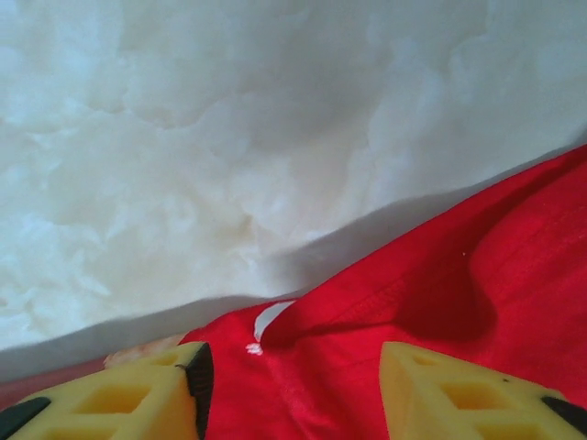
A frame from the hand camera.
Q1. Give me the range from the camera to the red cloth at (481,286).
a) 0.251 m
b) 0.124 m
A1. b

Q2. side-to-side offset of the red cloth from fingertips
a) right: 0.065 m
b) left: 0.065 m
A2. a

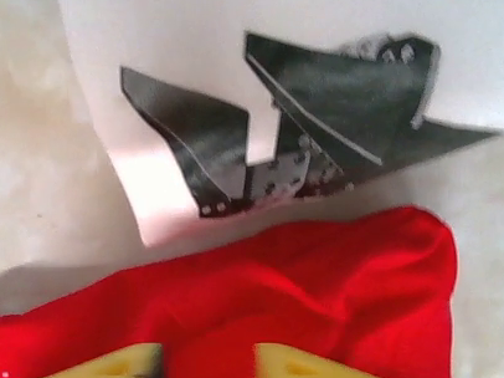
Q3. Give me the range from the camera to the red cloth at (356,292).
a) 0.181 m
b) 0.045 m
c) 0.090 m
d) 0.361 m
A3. a

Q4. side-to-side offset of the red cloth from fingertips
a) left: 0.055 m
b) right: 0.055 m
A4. b

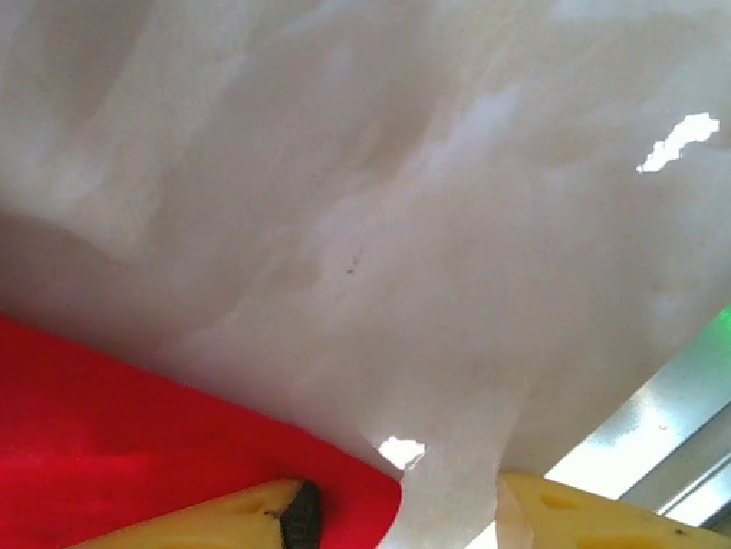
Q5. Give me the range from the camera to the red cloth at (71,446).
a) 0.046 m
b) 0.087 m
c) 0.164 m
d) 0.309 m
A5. b

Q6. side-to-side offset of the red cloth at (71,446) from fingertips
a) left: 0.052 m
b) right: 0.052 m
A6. a

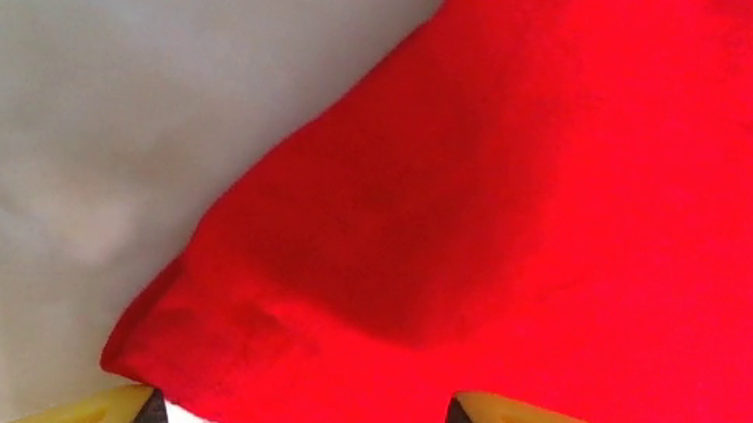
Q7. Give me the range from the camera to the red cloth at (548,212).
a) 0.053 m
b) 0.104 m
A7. b

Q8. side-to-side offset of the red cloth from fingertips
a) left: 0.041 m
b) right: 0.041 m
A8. b

